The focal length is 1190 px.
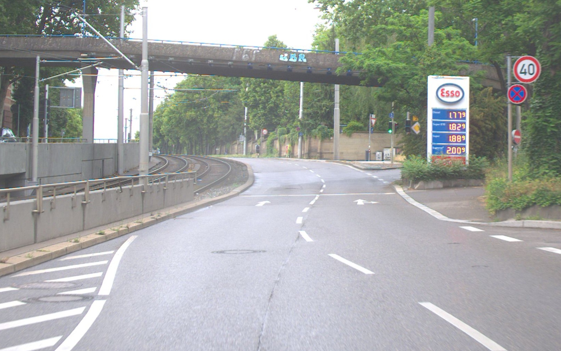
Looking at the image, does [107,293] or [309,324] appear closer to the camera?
[309,324]

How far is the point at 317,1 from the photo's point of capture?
63.8 m

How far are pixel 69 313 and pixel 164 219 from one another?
15.6 m

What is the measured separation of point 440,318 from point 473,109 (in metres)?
40.7

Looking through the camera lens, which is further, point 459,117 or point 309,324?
point 459,117

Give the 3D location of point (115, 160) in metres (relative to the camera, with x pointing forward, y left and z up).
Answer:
(66.02, 9.17, 0.82)

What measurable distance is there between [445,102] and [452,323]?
40.6 m

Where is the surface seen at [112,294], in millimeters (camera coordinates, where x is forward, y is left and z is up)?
(13055, 1841, -1296)

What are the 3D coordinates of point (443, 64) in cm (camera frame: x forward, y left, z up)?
(5195, -716, 484)

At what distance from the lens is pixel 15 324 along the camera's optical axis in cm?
1103

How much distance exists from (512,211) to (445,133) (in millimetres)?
26034

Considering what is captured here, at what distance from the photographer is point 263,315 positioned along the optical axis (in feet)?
36.8

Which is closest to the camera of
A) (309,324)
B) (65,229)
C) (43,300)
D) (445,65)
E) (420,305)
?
(309,324)

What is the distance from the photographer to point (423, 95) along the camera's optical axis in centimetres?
5170

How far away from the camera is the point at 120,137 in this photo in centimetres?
6934

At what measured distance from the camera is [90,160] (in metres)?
58.4

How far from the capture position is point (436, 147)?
51.9 meters

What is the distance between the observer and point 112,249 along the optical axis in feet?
64.4

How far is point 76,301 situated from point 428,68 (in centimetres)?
4175

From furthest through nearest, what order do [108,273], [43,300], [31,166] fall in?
1. [31,166]
2. [108,273]
3. [43,300]

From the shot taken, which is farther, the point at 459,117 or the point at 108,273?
the point at 459,117

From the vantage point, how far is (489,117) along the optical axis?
5196 cm

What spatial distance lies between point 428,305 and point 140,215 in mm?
15830
